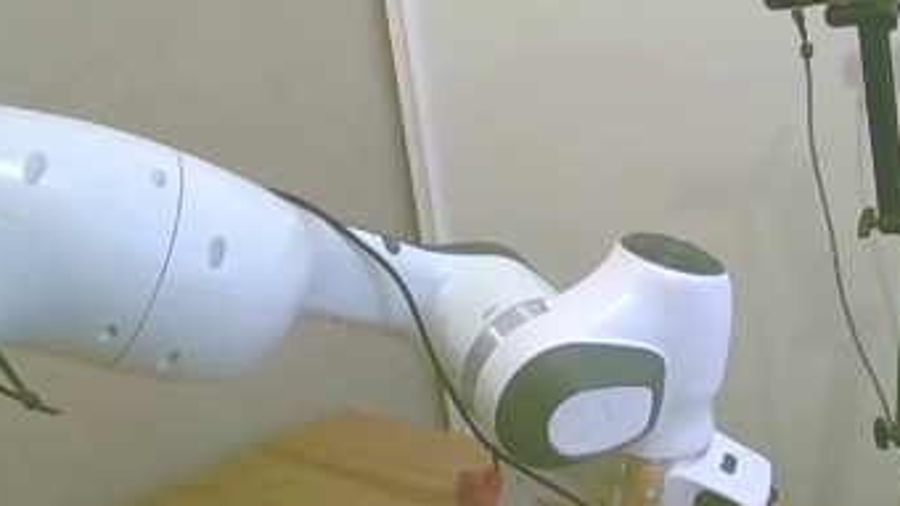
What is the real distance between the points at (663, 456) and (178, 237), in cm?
34.6
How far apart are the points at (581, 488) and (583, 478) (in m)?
0.018
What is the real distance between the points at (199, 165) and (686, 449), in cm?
35.5
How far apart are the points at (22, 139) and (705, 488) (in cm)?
45.0
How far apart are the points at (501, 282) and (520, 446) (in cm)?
11.1
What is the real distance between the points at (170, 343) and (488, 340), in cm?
20.7
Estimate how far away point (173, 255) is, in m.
0.461
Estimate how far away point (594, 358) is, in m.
0.601
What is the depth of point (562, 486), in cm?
73.3
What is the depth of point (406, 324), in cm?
68.2
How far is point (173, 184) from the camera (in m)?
0.471
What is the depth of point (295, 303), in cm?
51.5
